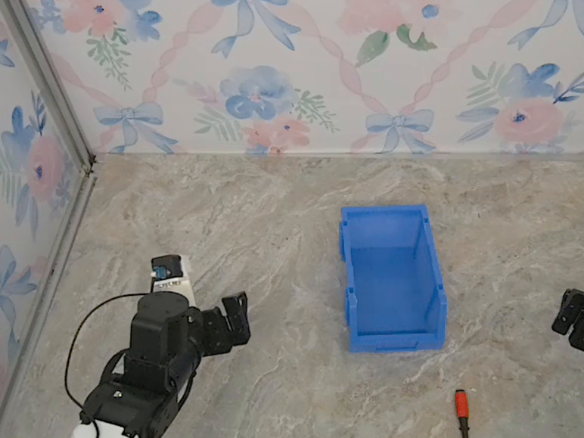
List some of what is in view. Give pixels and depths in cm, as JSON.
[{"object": "blue plastic bin", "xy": [393, 284], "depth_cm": 104.7}]
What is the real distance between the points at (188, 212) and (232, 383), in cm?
37.7
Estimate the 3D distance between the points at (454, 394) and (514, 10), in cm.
66.9
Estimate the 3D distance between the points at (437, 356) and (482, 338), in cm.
9.0
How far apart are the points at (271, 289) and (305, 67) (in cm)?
42.9
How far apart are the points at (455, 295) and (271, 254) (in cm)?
34.8
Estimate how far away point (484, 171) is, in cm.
120.8
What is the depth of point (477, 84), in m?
1.123
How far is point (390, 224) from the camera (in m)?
1.127
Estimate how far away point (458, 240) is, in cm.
109.2
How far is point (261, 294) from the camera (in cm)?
101.6
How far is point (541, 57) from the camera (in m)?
1.068
